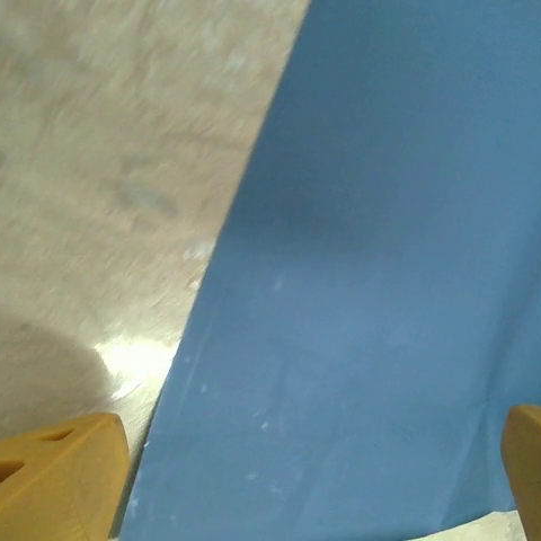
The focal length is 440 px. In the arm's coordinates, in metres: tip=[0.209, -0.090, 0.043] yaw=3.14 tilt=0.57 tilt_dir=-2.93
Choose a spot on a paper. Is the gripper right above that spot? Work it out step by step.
Paper: at (401, 282)
Going straight down, the gripper lands at: (249, 362)
Gap right in the image ≈ 0.052 m
Gap up in the image ≈ 0.013 m
Image right, in the arm's axes = (cos(yaw), sin(yaw)) = (cos(3.14), sin(3.14)) = (-1.000, 0.002)
Image up, in the arm's axes = (-sin(yaw), cos(yaw)) = (-0.002, -1.000)
Move = gap right × image right + gap up × image up = 0.052 × (-1.000, 0.002) + 0.013 × (-0.002, -1.000) = (-0.052, -0.013) m
New position = tip + move = (0.209, -0.090) + (-0.052, -0.013) = (0.157, -0.103) m
Distance to move = √((-0.052)² + (-0.013)²) = 0.054 m
Lined up (within 0.02 m)? 0.054 ≥ 0.02, so no
